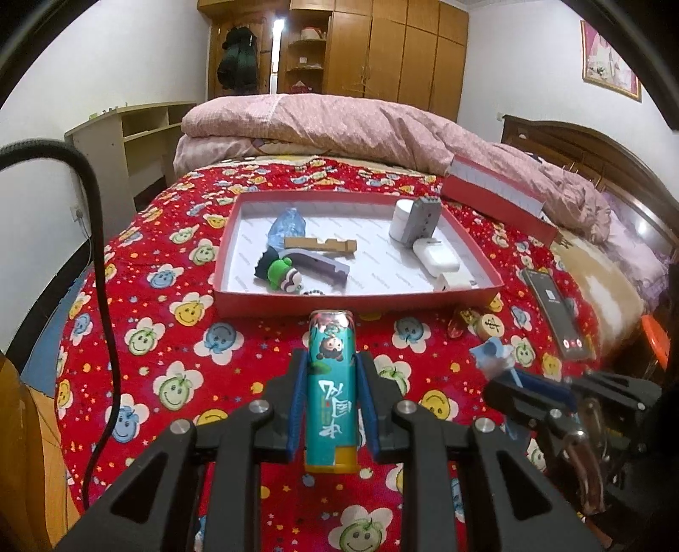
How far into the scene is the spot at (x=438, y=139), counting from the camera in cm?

72.8

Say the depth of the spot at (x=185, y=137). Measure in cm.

68.1

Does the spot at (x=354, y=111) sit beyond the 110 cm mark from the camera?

no

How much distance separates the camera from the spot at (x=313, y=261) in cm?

24.7

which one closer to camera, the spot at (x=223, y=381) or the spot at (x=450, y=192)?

spot at (x=223, y=381)

